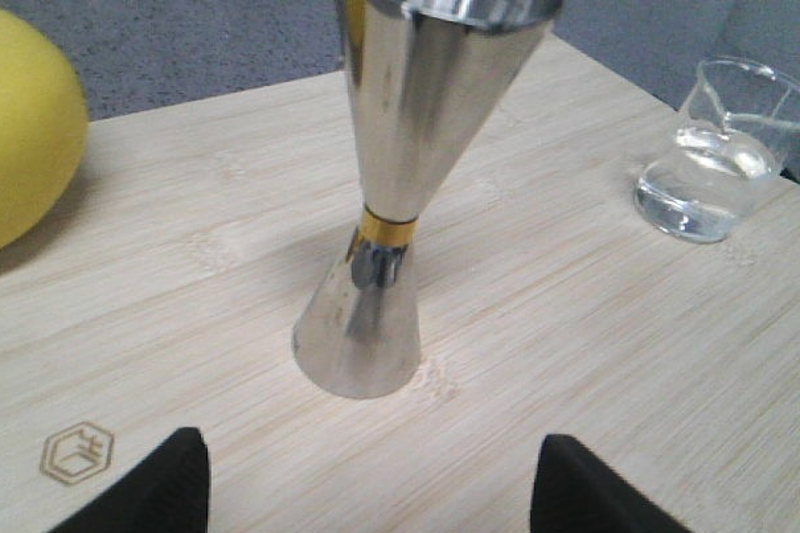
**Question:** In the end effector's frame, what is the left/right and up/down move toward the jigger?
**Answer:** right 1.1 cm; up 6.8 cm

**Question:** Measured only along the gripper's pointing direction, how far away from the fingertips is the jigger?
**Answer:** ~2.8 cm

